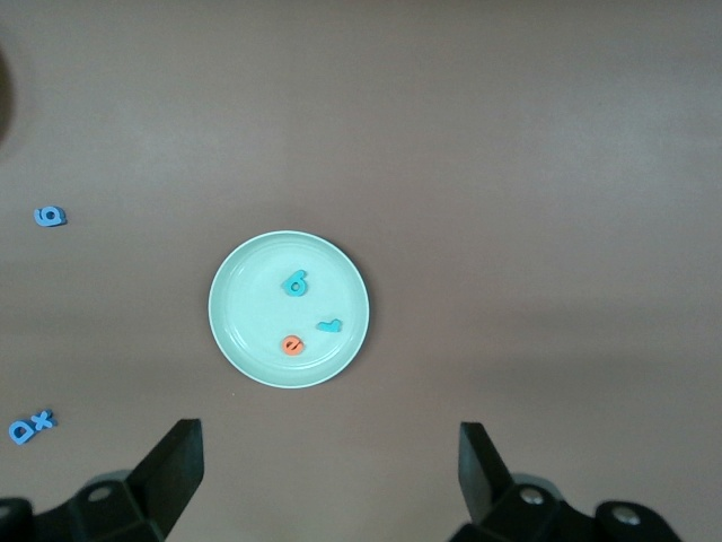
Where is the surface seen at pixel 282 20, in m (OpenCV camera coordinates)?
(-0.096, -0.298, 0.513)

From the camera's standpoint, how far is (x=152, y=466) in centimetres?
11.8

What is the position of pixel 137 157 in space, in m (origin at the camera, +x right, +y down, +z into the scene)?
(-0.283, -0.144, 0.541)

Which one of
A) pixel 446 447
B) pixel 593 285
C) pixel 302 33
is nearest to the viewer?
pixel 302 33

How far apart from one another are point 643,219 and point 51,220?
0.742 m

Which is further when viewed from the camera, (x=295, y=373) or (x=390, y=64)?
(x=295, y=373)

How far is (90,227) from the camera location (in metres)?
0.555

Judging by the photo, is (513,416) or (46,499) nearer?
(513,416)

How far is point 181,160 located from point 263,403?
33.0cm

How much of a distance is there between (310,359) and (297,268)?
12.0 centimetres

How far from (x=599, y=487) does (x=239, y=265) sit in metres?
0.562

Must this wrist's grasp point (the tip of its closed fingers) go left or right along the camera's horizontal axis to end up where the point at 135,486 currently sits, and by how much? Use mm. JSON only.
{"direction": "left", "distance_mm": 49}

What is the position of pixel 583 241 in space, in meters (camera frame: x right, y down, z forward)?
(0.274, -0.039, 0.541)

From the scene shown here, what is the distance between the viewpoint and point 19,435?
23.54 inches

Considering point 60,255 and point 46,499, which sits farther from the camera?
point 46,499

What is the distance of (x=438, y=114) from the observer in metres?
0.524

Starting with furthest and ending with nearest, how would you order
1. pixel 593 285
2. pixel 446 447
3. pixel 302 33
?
pixel 446 447
pixel 593 285
pixel 302 33

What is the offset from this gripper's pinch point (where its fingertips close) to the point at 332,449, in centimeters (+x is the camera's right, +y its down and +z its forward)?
(-3.2, 18.0, 42.7)

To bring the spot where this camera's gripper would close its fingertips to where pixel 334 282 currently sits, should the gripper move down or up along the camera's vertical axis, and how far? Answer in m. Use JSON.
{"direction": "up", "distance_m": 0.047}

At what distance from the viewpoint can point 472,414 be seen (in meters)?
0.577

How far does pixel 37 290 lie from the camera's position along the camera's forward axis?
56.9 cm

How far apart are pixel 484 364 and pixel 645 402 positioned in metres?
0.220

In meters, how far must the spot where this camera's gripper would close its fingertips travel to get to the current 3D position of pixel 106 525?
0.083

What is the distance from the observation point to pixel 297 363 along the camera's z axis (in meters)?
0.564

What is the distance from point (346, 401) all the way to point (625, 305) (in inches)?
14.92

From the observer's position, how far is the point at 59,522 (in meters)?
0.101

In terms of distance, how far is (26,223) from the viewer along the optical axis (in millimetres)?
556
